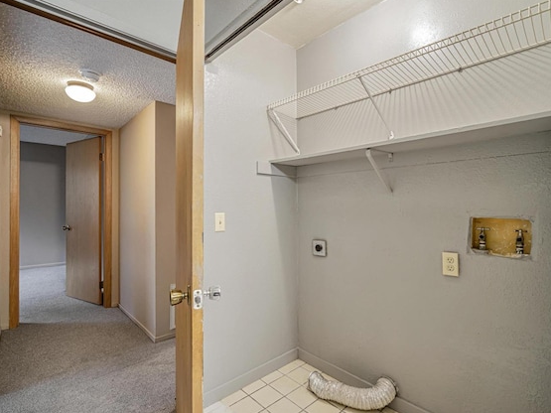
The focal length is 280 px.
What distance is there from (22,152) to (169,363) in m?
5.36

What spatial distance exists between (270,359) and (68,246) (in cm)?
359

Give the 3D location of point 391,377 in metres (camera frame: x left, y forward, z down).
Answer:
(-0.68, 1.61, 1.00)

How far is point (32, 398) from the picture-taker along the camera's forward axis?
1839mm

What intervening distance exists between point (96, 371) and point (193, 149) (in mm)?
2167

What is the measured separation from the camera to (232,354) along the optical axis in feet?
5.84

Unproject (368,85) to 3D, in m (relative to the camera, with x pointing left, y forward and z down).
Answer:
(-0.59, 1.72, -0.76)

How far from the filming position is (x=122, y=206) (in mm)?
3386

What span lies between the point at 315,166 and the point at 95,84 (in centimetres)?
195

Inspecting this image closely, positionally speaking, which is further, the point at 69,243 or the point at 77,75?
the point at 69,243

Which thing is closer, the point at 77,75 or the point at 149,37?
the point at 149,37

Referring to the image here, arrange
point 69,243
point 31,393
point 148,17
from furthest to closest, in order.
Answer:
point 69,243 → point 31,393 → point 148,17

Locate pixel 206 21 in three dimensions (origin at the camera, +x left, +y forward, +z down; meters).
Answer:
(0.38, 1.54, -1.03)

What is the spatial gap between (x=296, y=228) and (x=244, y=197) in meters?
0.53

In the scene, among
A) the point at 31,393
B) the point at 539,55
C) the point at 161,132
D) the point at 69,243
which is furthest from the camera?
the point at 69,243

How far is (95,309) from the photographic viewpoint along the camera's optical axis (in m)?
3.37

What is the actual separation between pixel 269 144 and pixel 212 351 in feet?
4.64

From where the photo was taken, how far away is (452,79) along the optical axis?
140cm

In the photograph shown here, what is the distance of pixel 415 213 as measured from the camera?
1.52m

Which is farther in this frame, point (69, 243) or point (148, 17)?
point (69, 243)

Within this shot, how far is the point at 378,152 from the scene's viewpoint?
1.58 metres

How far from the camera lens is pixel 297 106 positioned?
212 cm

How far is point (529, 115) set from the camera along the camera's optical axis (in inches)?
38.7
